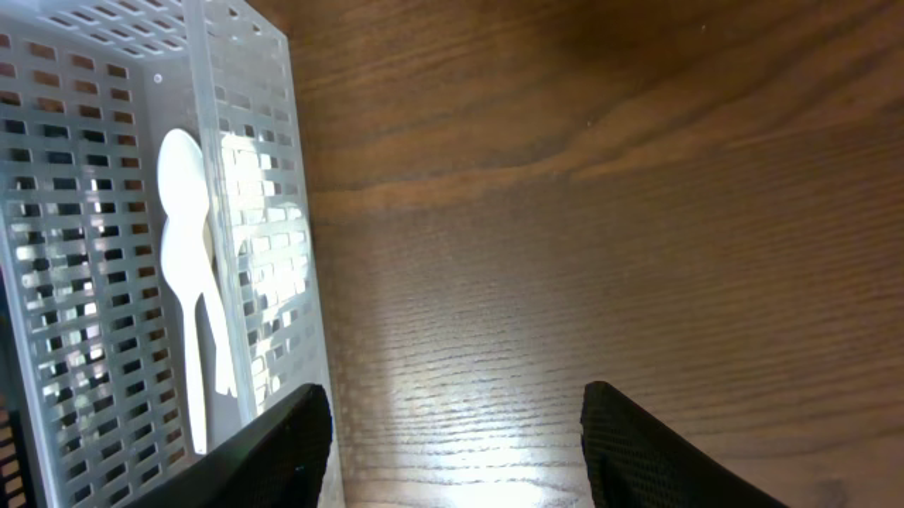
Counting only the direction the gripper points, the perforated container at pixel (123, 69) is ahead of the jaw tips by 234 mm.
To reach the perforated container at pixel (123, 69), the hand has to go left.
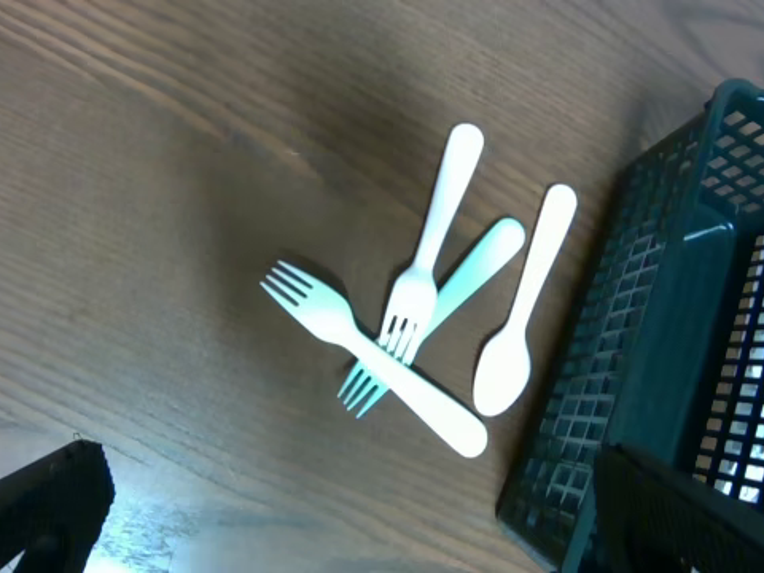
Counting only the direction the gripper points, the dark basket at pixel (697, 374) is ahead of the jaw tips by 210 mm.
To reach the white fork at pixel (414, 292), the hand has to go right.
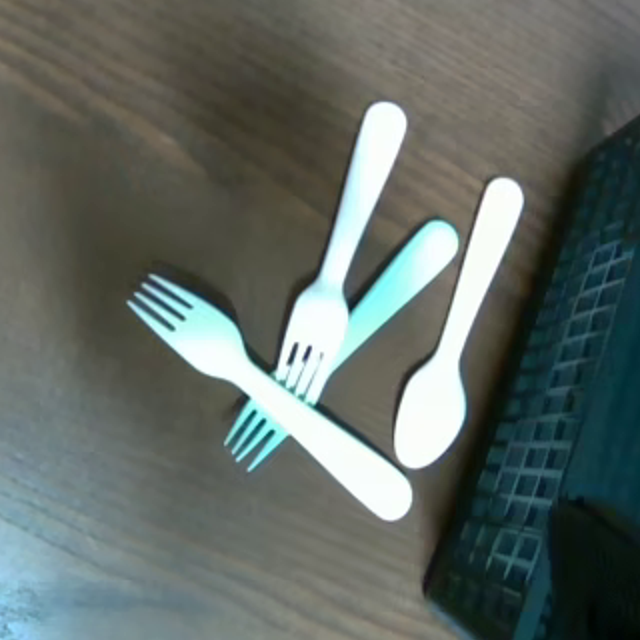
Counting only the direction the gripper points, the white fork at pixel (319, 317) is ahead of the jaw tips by 193 mm.
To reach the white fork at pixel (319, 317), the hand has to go right.
